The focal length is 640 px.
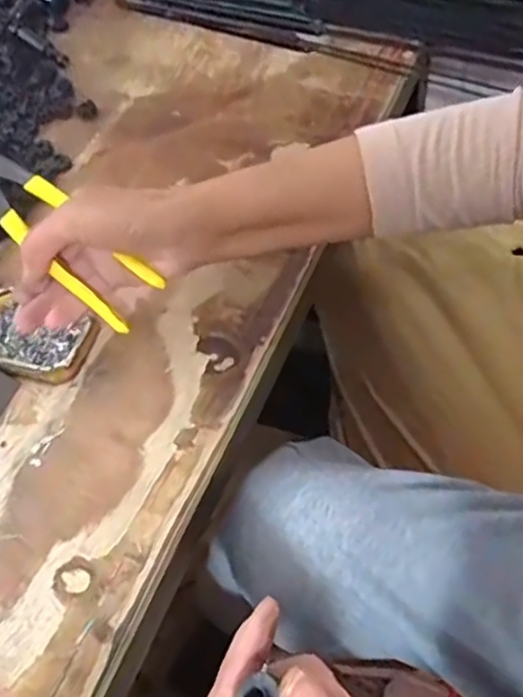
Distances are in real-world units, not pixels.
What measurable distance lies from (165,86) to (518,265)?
0.455 m

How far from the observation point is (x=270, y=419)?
1.198 meters

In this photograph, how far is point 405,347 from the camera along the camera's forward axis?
81.6 centimetres

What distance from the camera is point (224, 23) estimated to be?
0.647 metres

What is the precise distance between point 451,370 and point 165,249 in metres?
0.529

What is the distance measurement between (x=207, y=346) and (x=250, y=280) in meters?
0.064

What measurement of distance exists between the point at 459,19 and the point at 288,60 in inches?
6.34

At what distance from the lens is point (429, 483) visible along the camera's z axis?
458 millimetres

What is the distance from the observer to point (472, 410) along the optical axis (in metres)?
0.819

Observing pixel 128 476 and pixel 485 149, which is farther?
pixel 128 476

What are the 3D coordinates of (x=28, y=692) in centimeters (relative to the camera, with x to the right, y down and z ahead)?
(-12.7, 18.7, 34.6)

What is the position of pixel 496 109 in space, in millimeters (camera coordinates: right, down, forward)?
(133, -135, 361)

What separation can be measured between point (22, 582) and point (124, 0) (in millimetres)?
597

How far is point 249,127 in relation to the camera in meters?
0.562

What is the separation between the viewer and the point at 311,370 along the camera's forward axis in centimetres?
117.2

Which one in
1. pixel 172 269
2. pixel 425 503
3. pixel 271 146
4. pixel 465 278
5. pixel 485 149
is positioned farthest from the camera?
pixel 465 278

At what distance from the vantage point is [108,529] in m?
0.390

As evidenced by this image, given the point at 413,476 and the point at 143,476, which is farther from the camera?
the point at 413,476

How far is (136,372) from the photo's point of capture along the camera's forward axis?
45.1 cm

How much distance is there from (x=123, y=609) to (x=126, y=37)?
0.549 metres

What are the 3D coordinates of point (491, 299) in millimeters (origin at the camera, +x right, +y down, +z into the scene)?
(285, -60, 788)

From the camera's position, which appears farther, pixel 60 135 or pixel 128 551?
pixel 60 135

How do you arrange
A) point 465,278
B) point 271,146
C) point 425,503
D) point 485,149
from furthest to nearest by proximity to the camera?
point 465,278 > point 271,146 > point 425,503 > point 485,149
